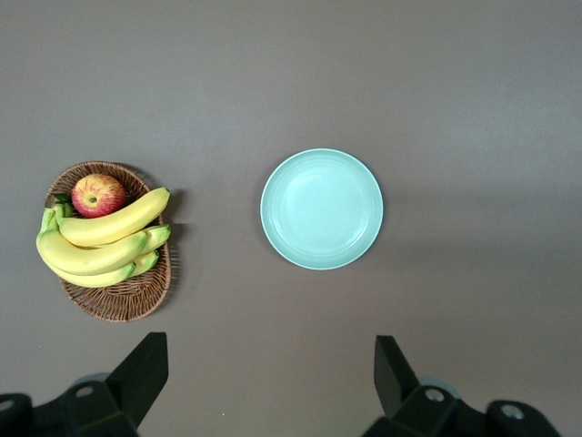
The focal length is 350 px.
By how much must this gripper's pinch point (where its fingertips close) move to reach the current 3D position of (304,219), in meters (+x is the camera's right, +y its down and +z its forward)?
(0.028, -0.067, 0.433)

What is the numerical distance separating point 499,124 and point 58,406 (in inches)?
25.35

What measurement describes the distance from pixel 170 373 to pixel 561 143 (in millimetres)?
790

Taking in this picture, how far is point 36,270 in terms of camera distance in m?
0.64

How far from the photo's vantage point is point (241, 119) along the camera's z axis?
0.58 m

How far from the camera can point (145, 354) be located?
129 mm

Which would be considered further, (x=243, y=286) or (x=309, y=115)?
(x=243, y=286)

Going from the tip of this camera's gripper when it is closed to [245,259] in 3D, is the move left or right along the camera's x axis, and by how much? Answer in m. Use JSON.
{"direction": "left", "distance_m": 0.075}

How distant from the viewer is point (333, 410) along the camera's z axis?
0.66 m

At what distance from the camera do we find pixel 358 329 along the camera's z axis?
632mm

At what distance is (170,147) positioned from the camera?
591mm

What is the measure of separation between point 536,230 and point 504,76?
257mm

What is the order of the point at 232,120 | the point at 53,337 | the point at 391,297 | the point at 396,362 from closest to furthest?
the point at 396,362, the point at 232,120, the point at 391,297, the point at 53,337

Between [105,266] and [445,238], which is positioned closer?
[105,266]

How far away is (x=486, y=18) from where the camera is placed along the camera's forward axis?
1.759 ft

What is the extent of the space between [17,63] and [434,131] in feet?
2.27

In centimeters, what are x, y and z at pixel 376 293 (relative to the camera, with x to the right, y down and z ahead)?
(14.6, 12.5, 61.9)

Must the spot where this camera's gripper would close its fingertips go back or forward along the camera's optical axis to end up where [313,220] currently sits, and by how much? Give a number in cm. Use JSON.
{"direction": "forward", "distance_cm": 43.2}

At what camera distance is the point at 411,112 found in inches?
22.21

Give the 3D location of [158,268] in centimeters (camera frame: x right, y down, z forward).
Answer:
(-23.3, 7.9, 60.7)

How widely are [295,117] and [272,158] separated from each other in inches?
2.99

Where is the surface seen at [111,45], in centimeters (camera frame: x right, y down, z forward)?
(-29.6, -28.7, 56.6)

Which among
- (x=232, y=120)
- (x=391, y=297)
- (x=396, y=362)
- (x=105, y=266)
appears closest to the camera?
(x=396, y=362)

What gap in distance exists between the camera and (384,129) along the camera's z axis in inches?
22.47

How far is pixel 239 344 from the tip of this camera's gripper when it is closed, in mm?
518

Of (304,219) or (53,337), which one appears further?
(53,337)

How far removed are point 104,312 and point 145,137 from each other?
316 millimetres
